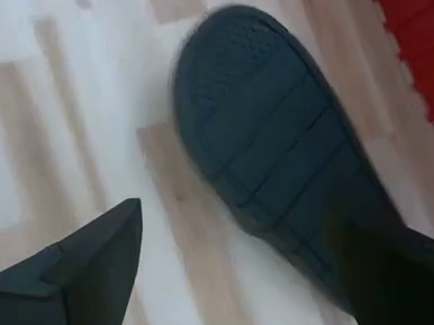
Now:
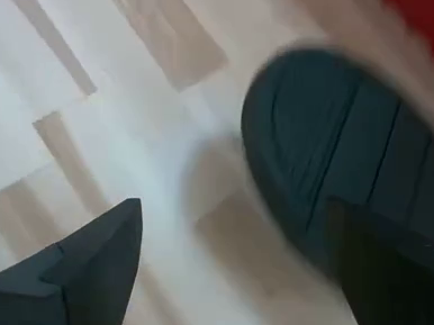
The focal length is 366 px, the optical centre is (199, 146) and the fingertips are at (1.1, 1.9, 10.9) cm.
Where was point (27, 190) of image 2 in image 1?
[16, 69]
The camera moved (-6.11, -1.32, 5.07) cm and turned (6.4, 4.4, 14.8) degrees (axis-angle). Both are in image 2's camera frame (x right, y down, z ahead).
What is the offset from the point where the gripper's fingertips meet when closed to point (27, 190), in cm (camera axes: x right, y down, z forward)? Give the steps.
Match in image 1: (16, 69)
Lens distortion: small
With the camera's turn undone = (16, 69) rotated by (-6.4, -4.4, -14.8) degrees = (-27, 162)
Disparity in x = -27 - 27 = -54 px
Pixels from centre = -27 - 199 = -226 px
Depth = (focal length · move right - pixels from centre · move ahead) / disparity = (366 · (-6.11) - (-226) · 5.07) / (-54) = (-2236.26 - (-1145.82)) / (-54) = -1090.44 / (-54) = 20.2 cm
Right of the camera = (x - centre x) · depth / focal length = (27 - 199) · 20.2 / 366 = -9.5 cm
Down from the camera = (y - centre y) · depth / focal length = (190 - 146) · 20.2 / 366 = 2.4 cm
From the fingertips = (right, down, depth) - fingertips = (-9.5, 2.4, 20.2) - (1.1, 1.9, 10.9) = (-10.6, 0.5, 9.3) cm
Would closing now pinch that exact spot? no
